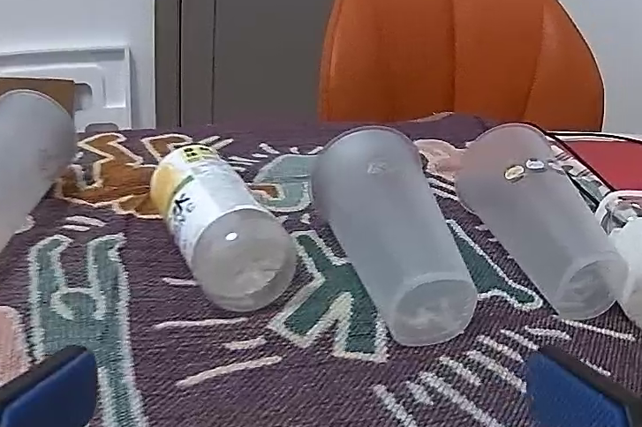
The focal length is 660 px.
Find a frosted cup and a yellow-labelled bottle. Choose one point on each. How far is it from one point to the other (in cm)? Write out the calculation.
Frosted cup: pixel (392, 243), depth ≈ 37.3 cm
Yellow-labelled bottle: pixel (222, 226), depth ≈ 36.6 cm
Difference across the image ≈ 9.7 cm
Depth difference = 37.3 − 36.6 = 0.7 cm
Distance = √(difference across the image² + depth difference²) = √(9.7² + 0.7²) = 9.7 cm
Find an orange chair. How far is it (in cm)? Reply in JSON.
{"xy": [460, 43], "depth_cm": 94.7}
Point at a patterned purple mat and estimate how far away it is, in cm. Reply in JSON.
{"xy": [286, 400], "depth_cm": 31.8}
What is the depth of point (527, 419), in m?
0.31
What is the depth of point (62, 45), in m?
1.62
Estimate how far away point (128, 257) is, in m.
0.42
